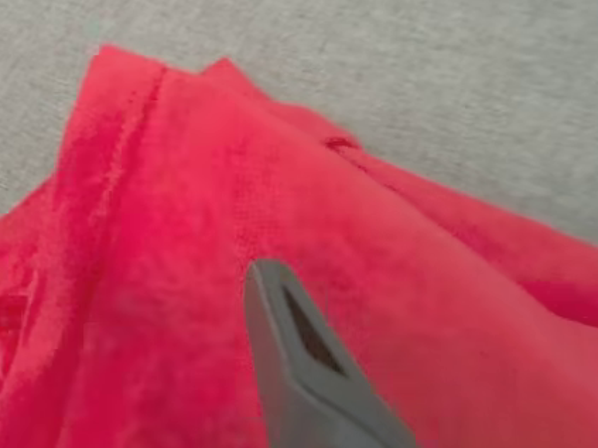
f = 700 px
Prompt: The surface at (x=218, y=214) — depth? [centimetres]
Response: Looks like 14.6 cm.

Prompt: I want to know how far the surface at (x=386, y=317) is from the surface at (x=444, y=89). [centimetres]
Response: I get 8.9 cm.

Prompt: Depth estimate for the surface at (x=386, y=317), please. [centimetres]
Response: Around 13.5 cm.

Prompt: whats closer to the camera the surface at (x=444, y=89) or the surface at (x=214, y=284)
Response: The surface at (x=214, y=284) is closer.

